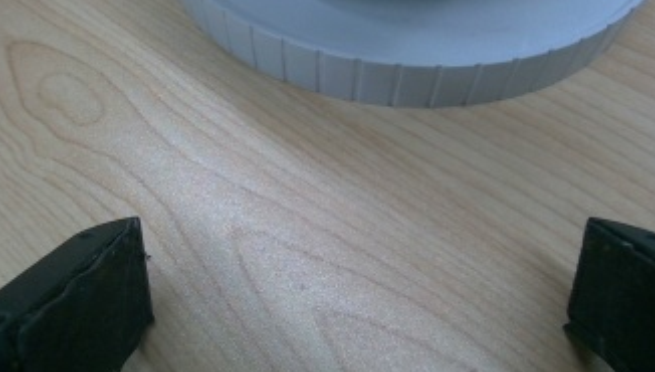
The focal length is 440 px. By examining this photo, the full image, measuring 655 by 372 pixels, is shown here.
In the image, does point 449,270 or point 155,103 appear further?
point 155,103

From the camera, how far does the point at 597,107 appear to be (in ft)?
0.401

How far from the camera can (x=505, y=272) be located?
9.9 cm

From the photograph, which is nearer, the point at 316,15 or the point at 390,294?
the point at 390,294

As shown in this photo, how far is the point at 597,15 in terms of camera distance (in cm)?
12.2

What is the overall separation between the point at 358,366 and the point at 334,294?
1.6 centimetres

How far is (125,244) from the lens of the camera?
0.246 ft

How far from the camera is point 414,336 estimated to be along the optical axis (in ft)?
0.300

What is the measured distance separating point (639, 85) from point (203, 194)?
0.125m

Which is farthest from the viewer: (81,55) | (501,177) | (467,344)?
(81,55)

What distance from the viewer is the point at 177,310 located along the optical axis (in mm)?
94

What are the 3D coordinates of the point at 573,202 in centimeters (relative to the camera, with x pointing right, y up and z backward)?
(6.0, -0.4, -10.8)

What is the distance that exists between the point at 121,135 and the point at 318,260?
0.064 metres

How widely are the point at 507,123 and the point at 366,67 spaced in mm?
41

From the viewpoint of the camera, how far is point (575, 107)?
0.122 meters

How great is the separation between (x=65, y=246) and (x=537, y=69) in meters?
0.117

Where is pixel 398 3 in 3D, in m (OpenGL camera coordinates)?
(0.020, 0.051, -0.123)

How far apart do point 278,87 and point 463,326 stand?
0.079 metres

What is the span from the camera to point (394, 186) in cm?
10.9

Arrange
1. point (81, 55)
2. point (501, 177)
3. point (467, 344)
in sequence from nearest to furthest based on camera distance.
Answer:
1. point (467, 344)
2. point (501, 177)
3. point (81, 55)

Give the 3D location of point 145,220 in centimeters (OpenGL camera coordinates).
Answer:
(-4.4, -0.8, -10.4)

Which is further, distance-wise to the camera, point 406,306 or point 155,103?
point 155,103

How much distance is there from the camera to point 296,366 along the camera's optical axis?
0.289 ft
